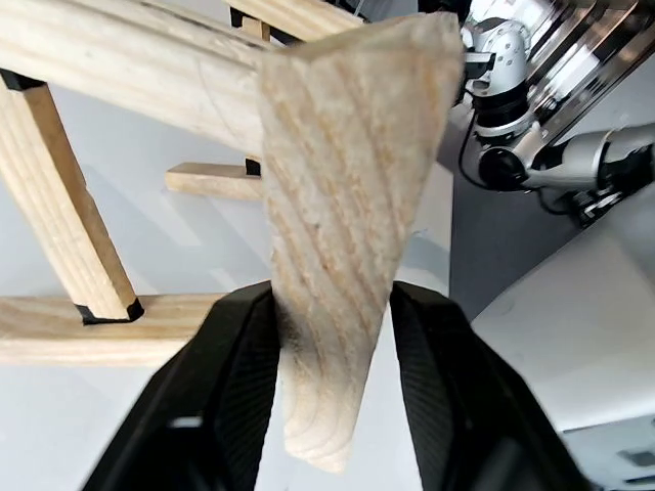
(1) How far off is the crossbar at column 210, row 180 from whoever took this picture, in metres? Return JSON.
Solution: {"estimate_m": 0.333}
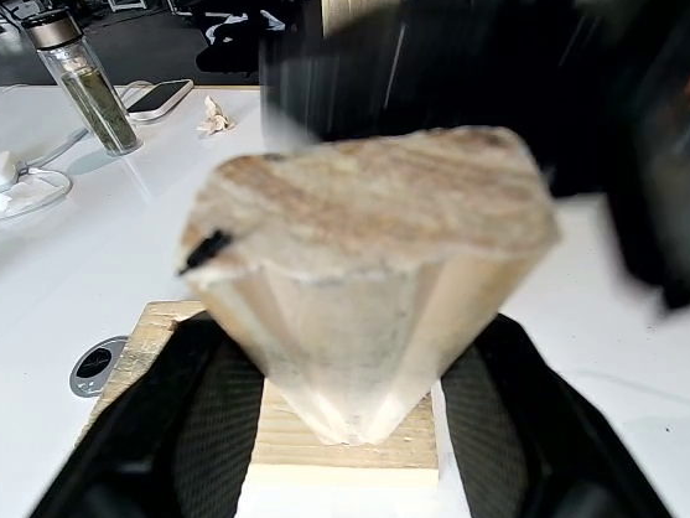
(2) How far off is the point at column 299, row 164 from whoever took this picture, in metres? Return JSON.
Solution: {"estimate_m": 0.061}
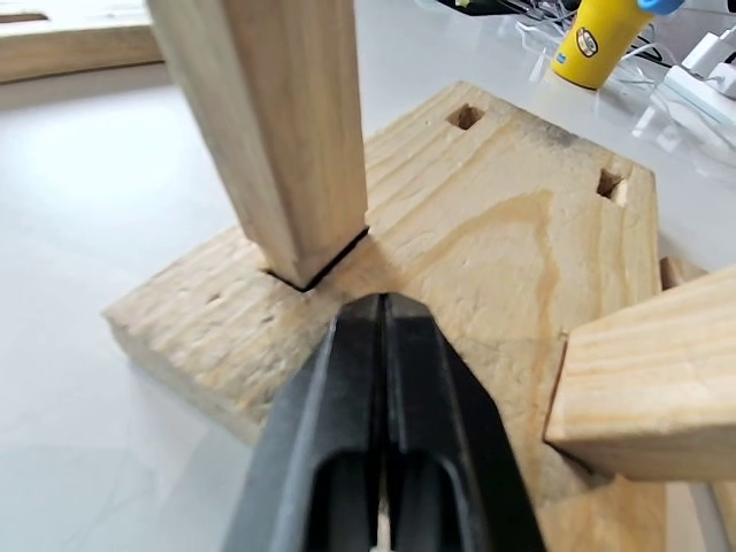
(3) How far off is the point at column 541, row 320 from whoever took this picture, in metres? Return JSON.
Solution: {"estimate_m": 0.113}
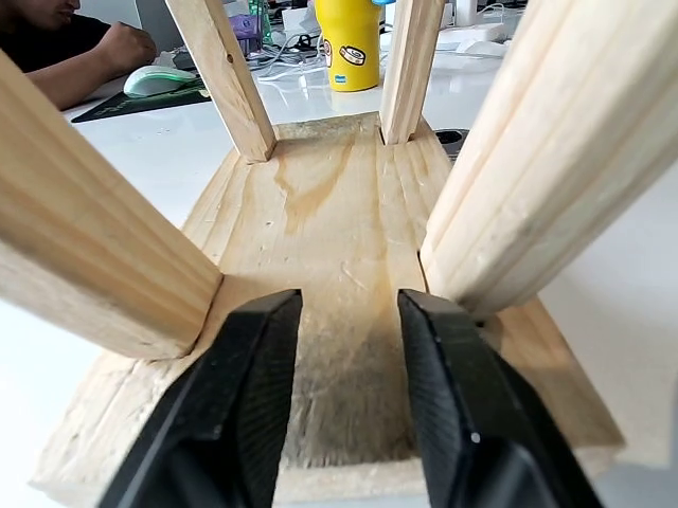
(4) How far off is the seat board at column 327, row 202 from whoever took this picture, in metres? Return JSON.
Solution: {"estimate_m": 0.175}
